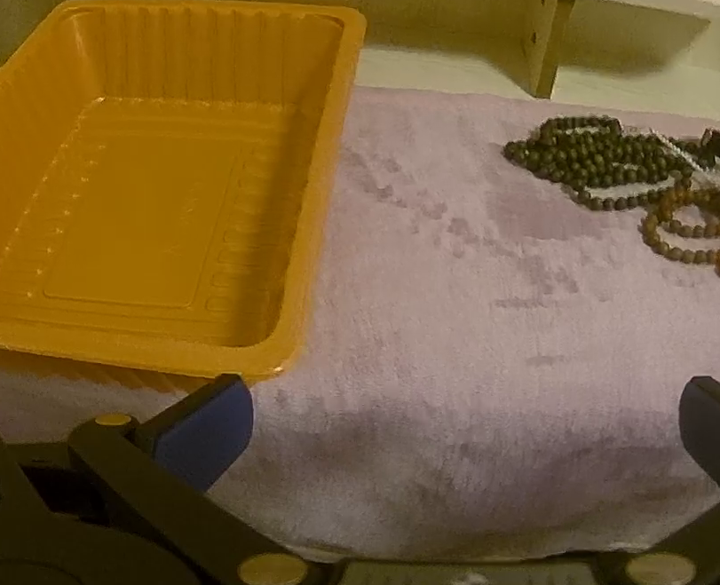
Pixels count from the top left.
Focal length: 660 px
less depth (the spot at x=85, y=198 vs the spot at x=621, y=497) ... the spot at x=621, y=497
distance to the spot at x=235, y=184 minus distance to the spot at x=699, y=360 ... 7.5cm
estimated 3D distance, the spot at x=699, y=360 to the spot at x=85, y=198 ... 34.4cm
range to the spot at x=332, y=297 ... 32.0cm
